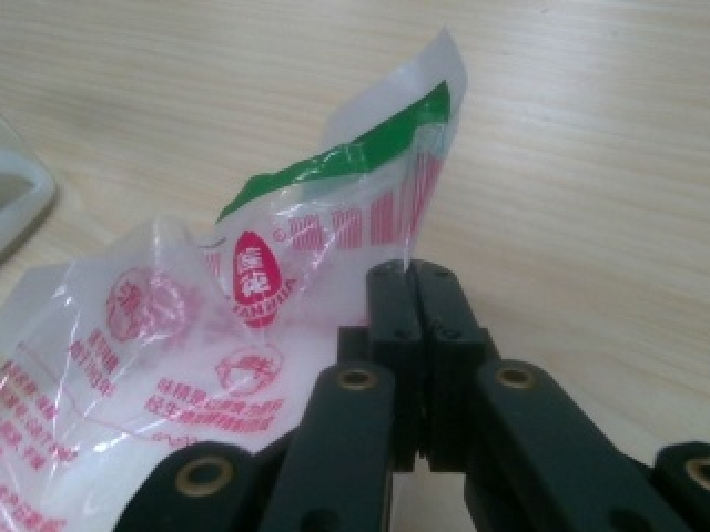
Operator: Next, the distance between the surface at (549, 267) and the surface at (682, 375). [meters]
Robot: 0.054 metres
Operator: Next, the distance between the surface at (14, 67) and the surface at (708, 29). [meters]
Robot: 0.404 metres
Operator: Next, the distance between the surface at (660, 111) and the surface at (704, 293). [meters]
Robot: 0.098 metres
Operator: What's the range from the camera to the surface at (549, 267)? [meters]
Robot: 0.177 metres
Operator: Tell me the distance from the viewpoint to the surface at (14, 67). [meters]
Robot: 0.304 metres
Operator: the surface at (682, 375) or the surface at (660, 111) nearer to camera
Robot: the surface at (682, 375)
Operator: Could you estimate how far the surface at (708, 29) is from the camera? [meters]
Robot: 0.249 metres
